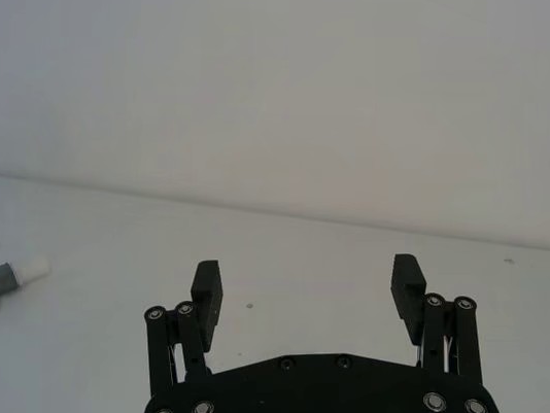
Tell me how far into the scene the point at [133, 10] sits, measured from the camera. About 41.3 centimetres.
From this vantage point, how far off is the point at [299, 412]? About 10.1 centimetres.
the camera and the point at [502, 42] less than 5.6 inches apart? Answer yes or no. No.
